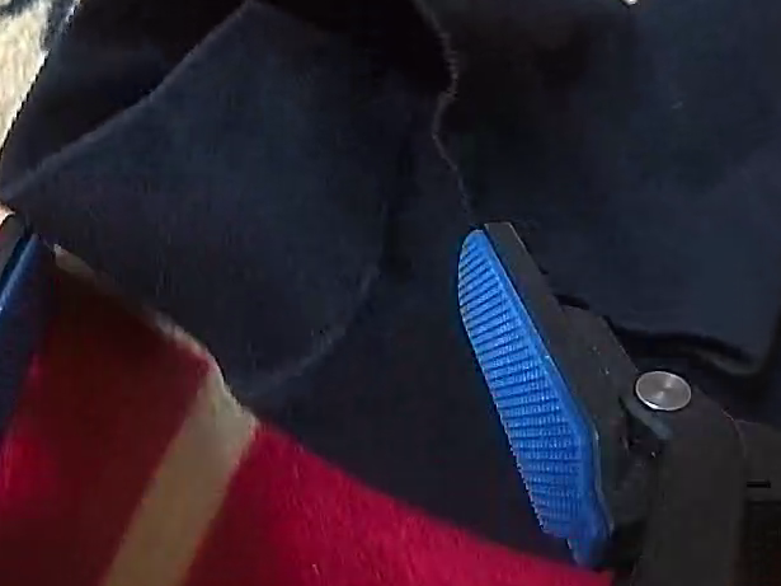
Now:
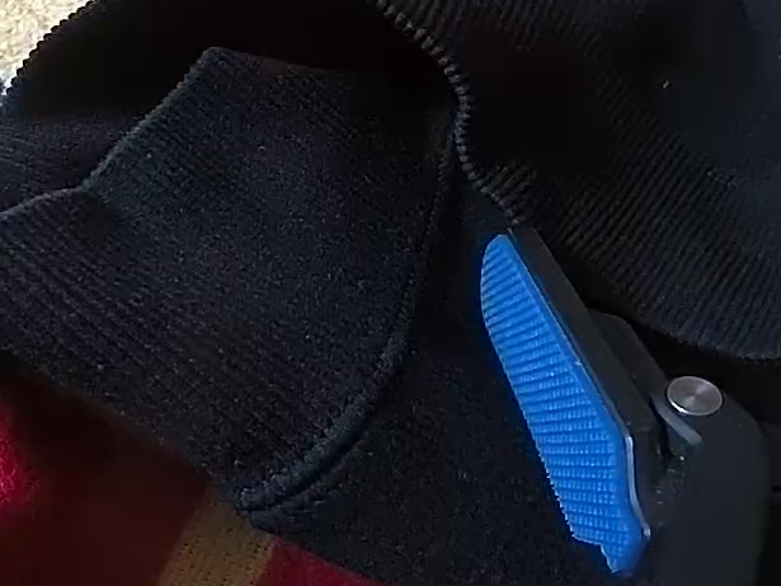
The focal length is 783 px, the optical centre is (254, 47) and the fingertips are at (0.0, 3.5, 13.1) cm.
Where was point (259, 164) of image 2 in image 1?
[276, 110]
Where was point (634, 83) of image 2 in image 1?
[553, 94]
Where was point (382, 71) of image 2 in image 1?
[377, 46]
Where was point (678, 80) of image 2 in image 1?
[585, 99]
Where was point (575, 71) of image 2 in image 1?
[516, 77]
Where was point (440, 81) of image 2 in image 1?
[436, 70]
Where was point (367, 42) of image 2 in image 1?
[382, 23]
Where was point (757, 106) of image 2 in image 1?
[640, 133]
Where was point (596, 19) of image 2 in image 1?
[536, 37]
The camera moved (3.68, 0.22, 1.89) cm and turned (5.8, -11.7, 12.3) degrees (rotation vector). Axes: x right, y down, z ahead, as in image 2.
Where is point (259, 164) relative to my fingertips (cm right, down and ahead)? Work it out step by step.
Same point in image 1: (276, 110)
Lens distortion: small
Corrected for the turn = (276, 110) rotated by (-5.8, 11.7, -12.3) degrees = (462, 169)
Shift in x = 462 - 259 = 203 px
Pixels from centre = 462 - 254 = 208 px
Depth = (focal length · move right - pixels from centre · move ahead) / shift = (783 · 3.68 - 208 · 1.89) / 203 = (2881.44 - 393.12) / 203 = 2488.32 / 203 = 12.3 cm
Right of the camera = (x - centre x) · depth / focal length = (259 - 254) · 12.3 / 783 = 0.1 cm
Down from the camera = (y - centre y) · depth / focal length = (164 - 47) · 12.3 / 783 = 1.8 cm
Offset = (right, down, depth) - fingertips = (0.1, 1.8, 12.3) - (0.0, 3.5, 13.1) = (0.1, -1.7, -0.8) cm
Between the fingers? maybe
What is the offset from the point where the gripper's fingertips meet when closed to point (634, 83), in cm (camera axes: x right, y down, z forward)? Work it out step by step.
Same point in image 1: (553, 94)
Lens distortion: significant, but it mostly cancels in the depth
Corrected for the turn = (553, 94) rotated by (-5.8, 11.7, -12.3) degrees = (770, 92)
Shift in x = 770 - 634 = 136 px
Pixels from centre = 770 - 254 = 516 px
Depth = (focal length · move right - pixels from centre · move ahead) / shift = (783 · 3.68 - 516 · 1.89) / 136 = (2881.44 - 975.24) / 136 = 1906.2 / 136 = 14.0 cm
Right of the camera ≈ 7.4 cm
Down from the camera ≈ 0.7 cm
Offset = (right, down, depth) - fingertips = (7.4, 0.7, 14.0) - (0.0, 3.5, 13.1) = (7.4, -2.8, 0.9) cm
Between the fingers? no
